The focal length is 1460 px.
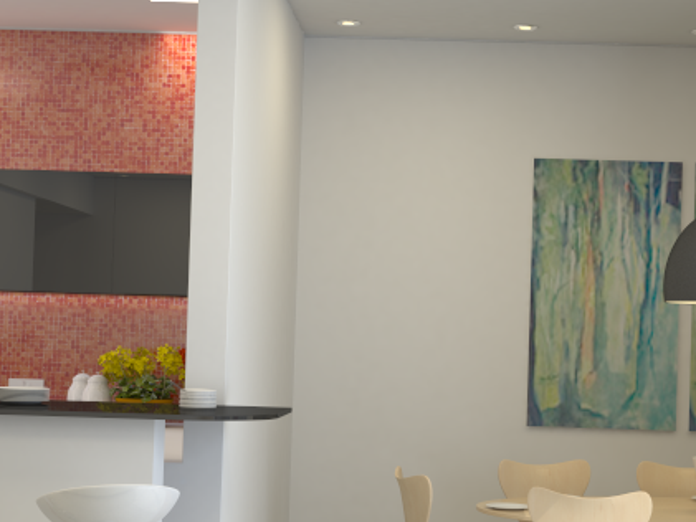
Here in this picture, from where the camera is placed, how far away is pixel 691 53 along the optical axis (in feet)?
26.8

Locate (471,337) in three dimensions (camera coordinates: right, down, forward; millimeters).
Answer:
(697, 432, 8178)

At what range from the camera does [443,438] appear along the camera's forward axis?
8164 millimetres

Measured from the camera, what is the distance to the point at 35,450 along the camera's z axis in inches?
204

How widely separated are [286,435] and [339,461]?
41 centimetres

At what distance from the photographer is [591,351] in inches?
319

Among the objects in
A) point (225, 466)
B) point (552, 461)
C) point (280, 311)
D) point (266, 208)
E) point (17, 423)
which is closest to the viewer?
point (17, 423)

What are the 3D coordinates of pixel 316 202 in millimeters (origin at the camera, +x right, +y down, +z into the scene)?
(-174, -330, 8289)

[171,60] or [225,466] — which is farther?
[171,60]

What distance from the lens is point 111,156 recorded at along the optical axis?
8.38m

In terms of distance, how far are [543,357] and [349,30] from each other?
212cm

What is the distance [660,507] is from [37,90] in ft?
13.7

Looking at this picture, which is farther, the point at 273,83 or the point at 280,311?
the point at 280,311

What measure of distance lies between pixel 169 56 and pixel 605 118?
8.18 feet

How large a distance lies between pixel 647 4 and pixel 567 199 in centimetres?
133

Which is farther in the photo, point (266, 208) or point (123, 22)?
point (123, 22)

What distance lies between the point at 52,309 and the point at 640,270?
3.32 m

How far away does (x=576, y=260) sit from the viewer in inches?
321

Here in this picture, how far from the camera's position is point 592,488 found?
8.08 metres

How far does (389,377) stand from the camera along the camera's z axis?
820 cm

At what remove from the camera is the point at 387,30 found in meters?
8.13

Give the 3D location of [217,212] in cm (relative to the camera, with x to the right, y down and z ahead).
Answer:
(-51, -19, 581)

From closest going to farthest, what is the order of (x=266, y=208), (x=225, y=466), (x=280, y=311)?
(x=225, y=466), (x=266, y=208), (x=280, y=311)
